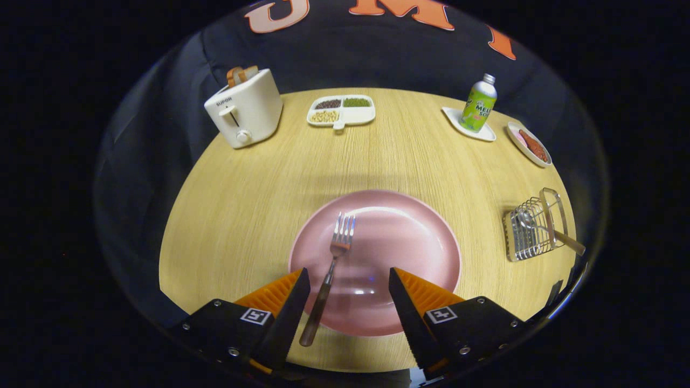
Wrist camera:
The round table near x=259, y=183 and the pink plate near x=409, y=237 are 27.5 cm apart.
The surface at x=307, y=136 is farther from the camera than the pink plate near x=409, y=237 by 13.5 cm.
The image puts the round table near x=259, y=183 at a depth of 29.7 cm.
